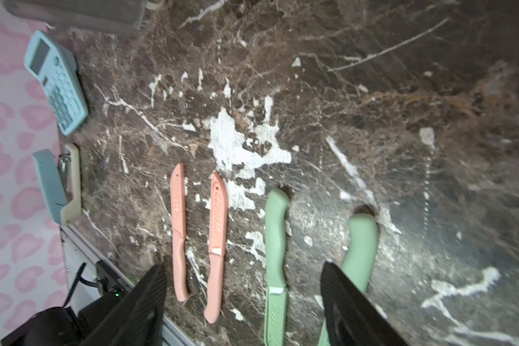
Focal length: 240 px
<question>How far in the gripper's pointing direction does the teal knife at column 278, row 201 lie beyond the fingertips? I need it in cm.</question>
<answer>The teal knife at column 278, row 201 is 9.5 cm ahead.</answer>
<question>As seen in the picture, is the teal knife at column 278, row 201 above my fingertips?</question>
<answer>Yes.</answer>
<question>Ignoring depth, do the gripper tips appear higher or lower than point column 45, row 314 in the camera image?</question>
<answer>In the camera image, the gripper tips appear higher than point column 45, row 314.</answer>
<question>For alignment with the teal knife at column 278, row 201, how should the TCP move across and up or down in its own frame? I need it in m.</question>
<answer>You'd move 0.029 m to the right and 0.040 m down.</answer>
